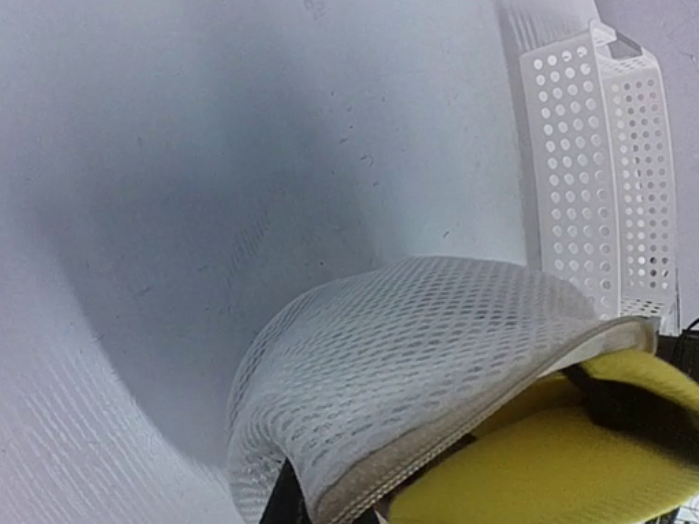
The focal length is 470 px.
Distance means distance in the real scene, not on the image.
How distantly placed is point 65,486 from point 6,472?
31mm

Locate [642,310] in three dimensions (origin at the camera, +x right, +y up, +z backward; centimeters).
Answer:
(33.8, -6.1, -47.0)

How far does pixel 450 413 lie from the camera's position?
0.264 ft

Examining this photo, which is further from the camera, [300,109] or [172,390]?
[300,109]

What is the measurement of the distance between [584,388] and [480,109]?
279mm

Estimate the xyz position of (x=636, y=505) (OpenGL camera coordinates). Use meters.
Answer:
(0.074, -0.063, -0.094)

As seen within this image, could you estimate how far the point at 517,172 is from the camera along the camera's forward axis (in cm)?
38.1

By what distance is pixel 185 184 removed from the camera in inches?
8.65

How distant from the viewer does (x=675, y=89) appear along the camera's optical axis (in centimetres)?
50.7

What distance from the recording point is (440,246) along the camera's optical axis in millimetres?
327

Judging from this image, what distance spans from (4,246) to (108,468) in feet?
0.394

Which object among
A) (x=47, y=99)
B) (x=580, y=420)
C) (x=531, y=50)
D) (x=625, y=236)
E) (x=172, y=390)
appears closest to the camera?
(x=580, y=420)

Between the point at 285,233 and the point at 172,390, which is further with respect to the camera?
the point at 285,233

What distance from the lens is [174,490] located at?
0.221 meters

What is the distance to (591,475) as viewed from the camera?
4.14 inches

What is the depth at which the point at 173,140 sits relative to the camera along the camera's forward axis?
8.43 inches

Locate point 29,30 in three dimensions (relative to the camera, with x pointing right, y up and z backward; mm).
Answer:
(-150, 107, -165)

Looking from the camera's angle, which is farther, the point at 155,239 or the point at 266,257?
the point at 266,257

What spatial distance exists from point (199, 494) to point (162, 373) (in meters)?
0.075

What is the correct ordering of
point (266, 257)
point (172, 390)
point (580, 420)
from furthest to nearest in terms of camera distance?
point (266, 257)
point (172, 390)
point (580, 420)

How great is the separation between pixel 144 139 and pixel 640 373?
0.222m

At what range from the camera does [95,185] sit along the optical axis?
7.60 inches

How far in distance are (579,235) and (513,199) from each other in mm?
66
